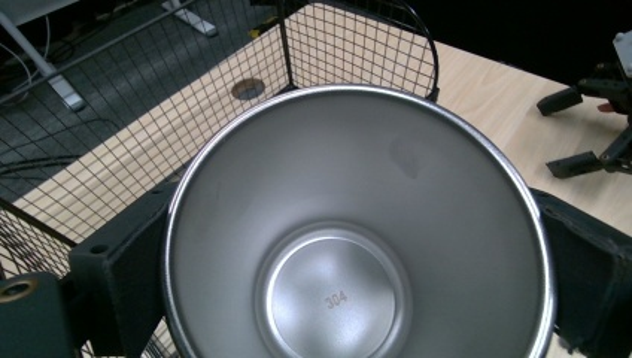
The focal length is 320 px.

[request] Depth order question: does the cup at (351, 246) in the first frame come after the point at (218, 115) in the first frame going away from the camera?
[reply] no
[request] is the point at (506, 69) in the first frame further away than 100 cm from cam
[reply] no
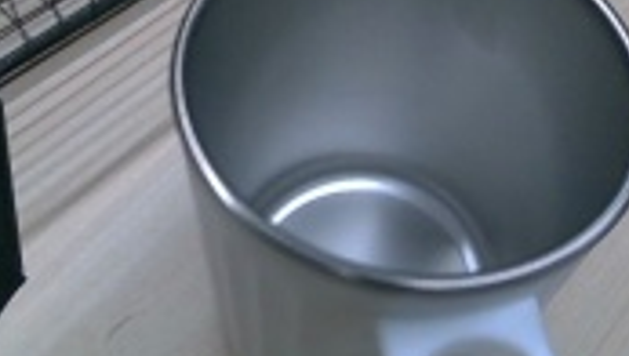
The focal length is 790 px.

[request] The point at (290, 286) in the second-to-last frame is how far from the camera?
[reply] 10.8 cm
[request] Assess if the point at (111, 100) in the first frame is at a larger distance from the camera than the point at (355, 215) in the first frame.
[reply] yes
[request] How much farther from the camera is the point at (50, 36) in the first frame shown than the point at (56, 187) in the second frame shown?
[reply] 157.4 cm
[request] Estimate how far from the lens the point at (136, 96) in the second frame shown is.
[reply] 25.9 cm
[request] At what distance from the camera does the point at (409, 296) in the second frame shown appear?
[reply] 12.9 cm
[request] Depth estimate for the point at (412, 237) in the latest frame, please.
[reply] 22.4 cm
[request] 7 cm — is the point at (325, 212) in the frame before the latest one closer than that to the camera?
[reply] no
